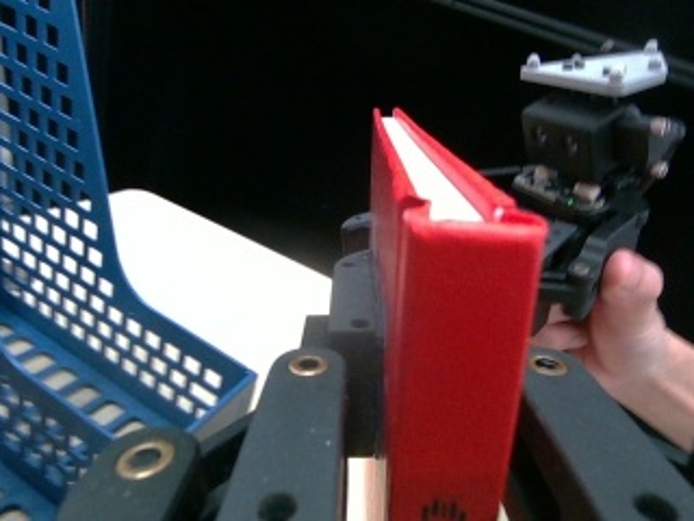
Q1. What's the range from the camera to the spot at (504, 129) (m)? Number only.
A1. 1.11

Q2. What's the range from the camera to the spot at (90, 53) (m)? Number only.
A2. 1.28

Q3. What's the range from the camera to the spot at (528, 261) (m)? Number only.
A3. 0.05

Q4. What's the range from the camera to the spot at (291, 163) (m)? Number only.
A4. 1.42

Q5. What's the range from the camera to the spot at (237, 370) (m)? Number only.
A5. 0.29

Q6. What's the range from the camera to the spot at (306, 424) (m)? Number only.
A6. 0.06

